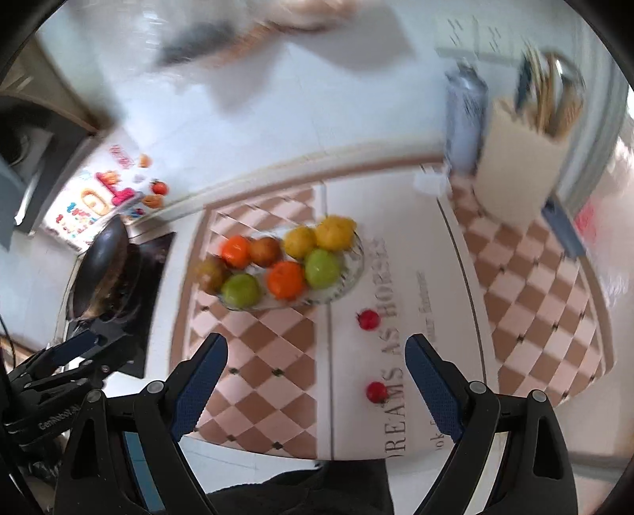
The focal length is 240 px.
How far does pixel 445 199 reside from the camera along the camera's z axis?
41.7 centimetres

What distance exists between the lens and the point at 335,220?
370 mm

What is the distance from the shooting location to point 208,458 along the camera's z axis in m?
0.970

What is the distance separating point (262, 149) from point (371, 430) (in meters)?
0.566

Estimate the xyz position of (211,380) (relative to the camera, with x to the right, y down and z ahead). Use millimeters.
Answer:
(-45, 49, 92)

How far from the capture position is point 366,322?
1.096ft

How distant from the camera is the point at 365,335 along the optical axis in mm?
347

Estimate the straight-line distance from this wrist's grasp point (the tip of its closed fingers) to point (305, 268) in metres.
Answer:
0.246

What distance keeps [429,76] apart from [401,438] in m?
0.607

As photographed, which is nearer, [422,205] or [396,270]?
[396,270]

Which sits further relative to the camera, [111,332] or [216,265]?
[111,332]

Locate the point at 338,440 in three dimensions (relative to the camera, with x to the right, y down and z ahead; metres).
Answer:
(0.033, 0.241, 0.281)

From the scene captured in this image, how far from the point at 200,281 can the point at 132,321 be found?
32.2 centimetres

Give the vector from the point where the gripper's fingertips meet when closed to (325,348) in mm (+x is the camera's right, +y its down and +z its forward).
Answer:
(15, 82, 225)

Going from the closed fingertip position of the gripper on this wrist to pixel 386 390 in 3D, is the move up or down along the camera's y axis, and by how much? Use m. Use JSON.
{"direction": "down", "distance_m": 0.124}

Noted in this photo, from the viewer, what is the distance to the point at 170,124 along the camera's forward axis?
1.279 ft

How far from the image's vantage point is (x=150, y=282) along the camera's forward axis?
1.769ft

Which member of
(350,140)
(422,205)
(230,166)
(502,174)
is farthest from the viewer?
(230,166)

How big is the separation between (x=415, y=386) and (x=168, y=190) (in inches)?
28.20

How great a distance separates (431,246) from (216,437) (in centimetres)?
49.4

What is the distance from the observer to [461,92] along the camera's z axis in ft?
0.911

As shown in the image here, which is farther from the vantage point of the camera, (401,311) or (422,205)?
(422,205)

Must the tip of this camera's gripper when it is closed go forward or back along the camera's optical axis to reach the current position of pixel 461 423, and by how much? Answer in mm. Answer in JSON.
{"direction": "back", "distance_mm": 73}

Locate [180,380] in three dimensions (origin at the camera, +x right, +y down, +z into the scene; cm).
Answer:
(-5.1, 4.2, 7.5)

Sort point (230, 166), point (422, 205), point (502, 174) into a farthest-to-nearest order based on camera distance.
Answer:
1. point (230, 166)
2. point (422, 205)
3. point (502, 174)

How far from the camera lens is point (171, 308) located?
1.571ft

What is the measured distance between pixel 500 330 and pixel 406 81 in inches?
18.23
